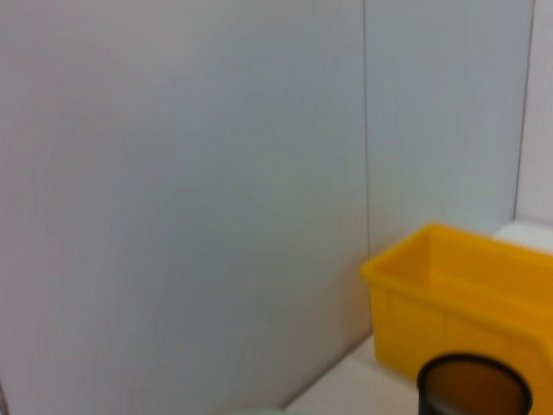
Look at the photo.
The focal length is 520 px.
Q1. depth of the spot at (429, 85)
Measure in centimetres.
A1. Around 61.4 centimetres

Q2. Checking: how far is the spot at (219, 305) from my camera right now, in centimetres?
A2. Around 45.3 centimetres

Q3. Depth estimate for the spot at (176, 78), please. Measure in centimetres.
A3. Around 37.6 centimetres

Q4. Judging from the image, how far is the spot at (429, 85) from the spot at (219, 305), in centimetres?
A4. Around 35.9 centimetres

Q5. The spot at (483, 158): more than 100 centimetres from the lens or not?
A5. No

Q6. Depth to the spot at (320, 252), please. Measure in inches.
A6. Around 21.2 inches

